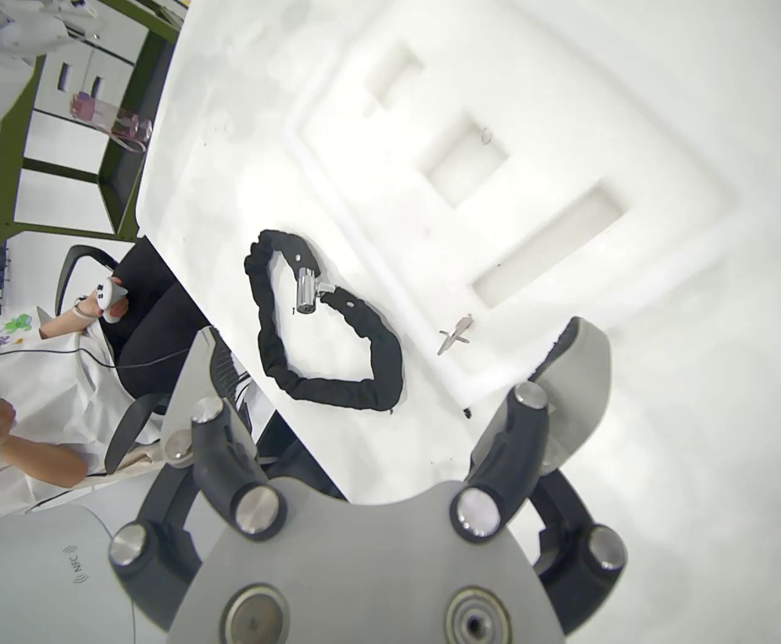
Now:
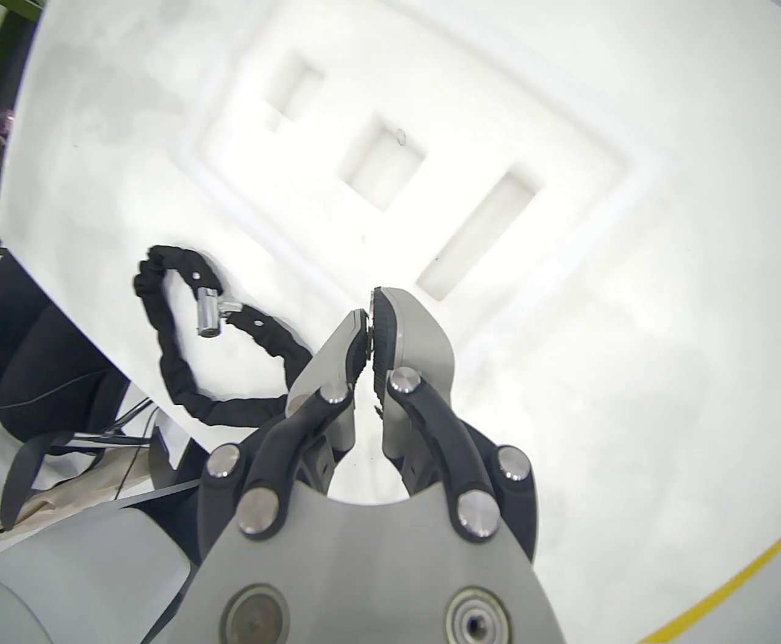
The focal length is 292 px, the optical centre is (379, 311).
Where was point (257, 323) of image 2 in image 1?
[349, 304]
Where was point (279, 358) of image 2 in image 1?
[367, 340]
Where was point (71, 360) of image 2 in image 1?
[185, 333]
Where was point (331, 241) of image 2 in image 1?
[430, 221]
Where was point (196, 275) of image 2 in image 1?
[298, 257]
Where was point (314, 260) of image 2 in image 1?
[412, 240]
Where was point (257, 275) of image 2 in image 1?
[351, 259]
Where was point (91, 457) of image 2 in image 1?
hidden
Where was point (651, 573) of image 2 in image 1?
out of view
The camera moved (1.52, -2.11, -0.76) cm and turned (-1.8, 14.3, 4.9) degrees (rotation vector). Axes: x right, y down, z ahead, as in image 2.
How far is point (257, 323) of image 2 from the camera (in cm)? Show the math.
In image 1: (349, 304)
Lens distortion: small
Without the rotation = (349, 304) rotated by (1.8, -14.3, -4.9) degrees = (271, 300)
Disparity in y = 300 - 323 = -23 px
Pixels from centre = 300 - 311 = -11 px
Depth = (focal length × move down - pixels from centre × move ahead) / disparity = (292 × (-2.11) - (-11) × (-0.76)) / (-23) = (-616.12 - 8.36) / (-23) = -624.48 / (-23) = 27.2 cm
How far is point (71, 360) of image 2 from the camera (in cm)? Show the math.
In image 1: (185, 333)
Lens distortion: too large to triangulate
Estimated depth ≈ 50.4 cm
